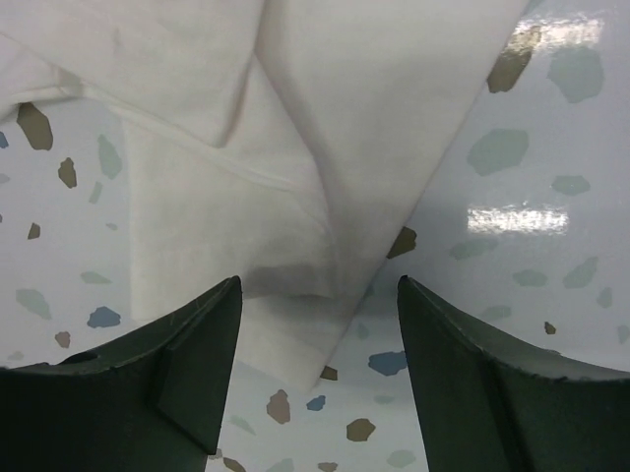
| depth of the spot at pixel (372, 106) | 130 mm |
| nearer of the spot at pixel (167, 289) and the spot at pixel (245, 78) | the spot at pixel (245, 78) |
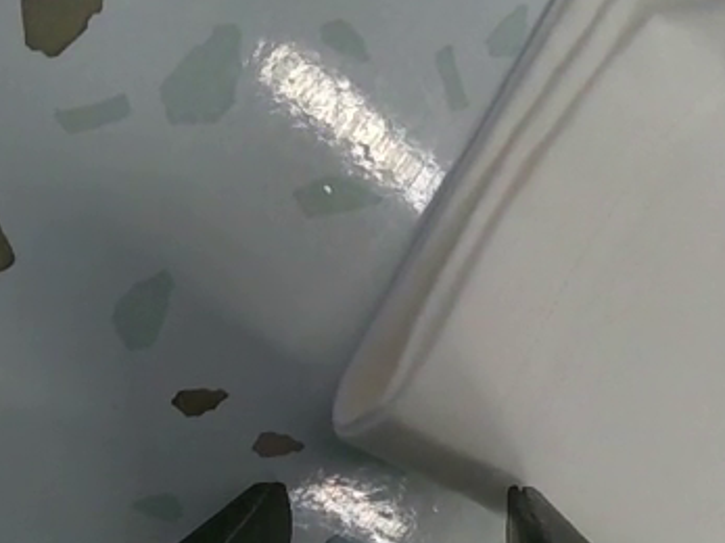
| depth of the spot at pixel (696, 308) | 164 mm |
| nearer of the spot at pixel (642, 372) and the spot at pixel (164, 439) | the spot at pixel (164, 439) |
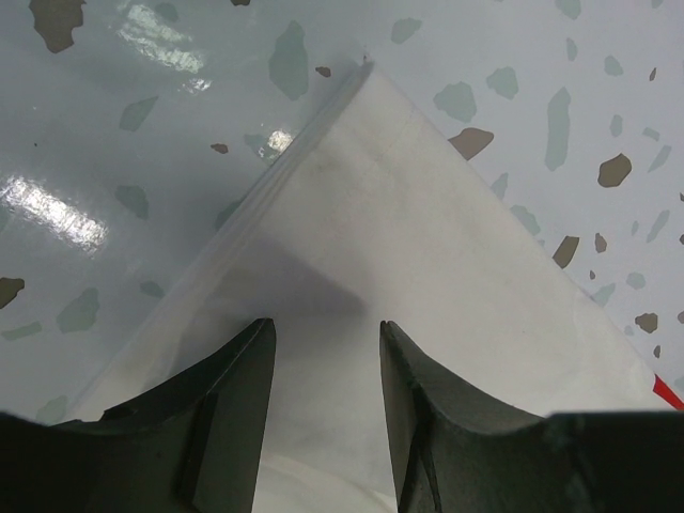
| depth of the spot at pixel (234, 327) | 151 mm |
| nearer of the spot at pixel (530, 73) and the spot at pixel (623, 341) | the spot at pixel (530, 73) |
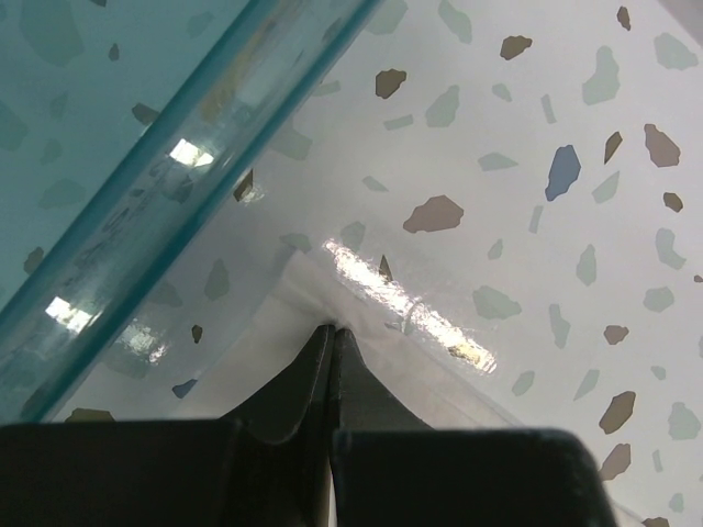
| depth of the spot at pixel (500, 51) | 153 mm |
